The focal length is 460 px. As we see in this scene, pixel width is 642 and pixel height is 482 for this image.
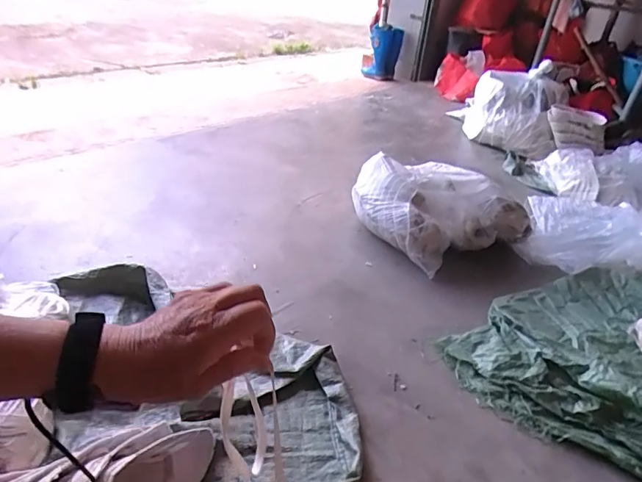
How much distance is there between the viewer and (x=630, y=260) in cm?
146.7

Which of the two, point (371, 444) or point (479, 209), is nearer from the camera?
point (371, 444)

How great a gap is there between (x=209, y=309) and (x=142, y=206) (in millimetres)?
1279

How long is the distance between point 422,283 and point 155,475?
2.741 feet

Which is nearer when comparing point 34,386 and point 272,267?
point 34,386

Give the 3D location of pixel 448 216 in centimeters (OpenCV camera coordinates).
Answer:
(38.1, -7.4, 138.7)

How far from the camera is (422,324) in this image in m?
1.15

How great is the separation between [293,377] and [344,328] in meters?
0.21

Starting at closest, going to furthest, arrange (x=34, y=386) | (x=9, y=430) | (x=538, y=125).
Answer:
(x=34, y=386)
(x=9, y=430)
(x=538, y=125)

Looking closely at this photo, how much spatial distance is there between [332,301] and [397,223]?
1.004ft

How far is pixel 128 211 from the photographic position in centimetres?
145.3

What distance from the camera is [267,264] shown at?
4.428 feet

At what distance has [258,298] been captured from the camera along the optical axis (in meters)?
0.35

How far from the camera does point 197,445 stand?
2.554ft

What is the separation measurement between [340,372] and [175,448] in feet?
1.16

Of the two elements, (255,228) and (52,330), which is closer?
(52,330)

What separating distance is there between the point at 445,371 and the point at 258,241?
0.67 m

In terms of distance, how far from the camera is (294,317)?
1.18m

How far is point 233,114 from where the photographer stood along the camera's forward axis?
106.50 inches

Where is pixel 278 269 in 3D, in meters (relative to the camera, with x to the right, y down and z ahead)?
(-0.123, 0.081, 1.324)

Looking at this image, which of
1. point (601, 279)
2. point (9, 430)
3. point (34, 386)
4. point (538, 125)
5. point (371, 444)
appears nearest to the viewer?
point (34, 386)

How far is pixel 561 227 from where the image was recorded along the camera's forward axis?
56.68 inches

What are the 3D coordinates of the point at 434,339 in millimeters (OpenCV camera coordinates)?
(272, 235, 1112)
